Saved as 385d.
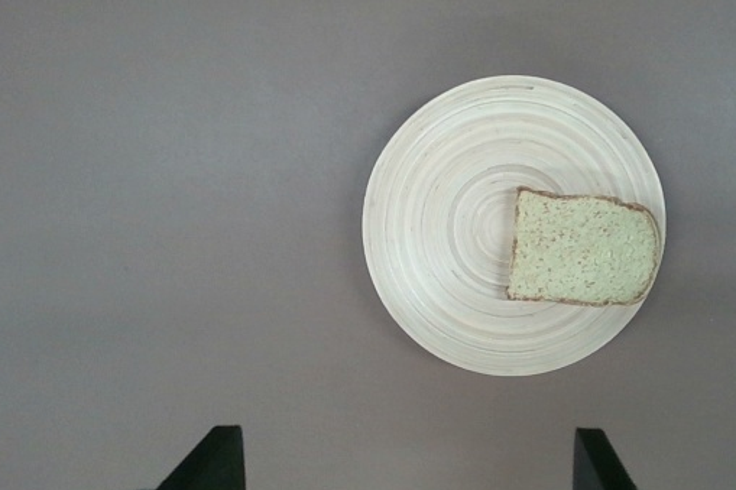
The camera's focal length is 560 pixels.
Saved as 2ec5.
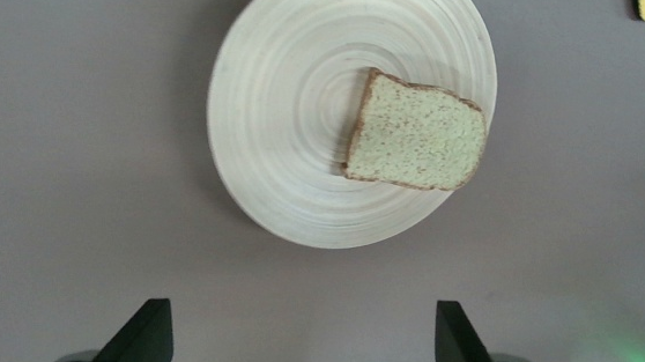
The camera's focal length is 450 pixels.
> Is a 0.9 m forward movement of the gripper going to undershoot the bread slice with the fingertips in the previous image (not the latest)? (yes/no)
no
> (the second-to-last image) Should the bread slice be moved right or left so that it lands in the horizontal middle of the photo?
left
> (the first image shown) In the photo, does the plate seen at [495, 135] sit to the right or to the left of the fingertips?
right
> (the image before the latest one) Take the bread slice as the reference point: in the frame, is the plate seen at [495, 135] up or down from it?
up
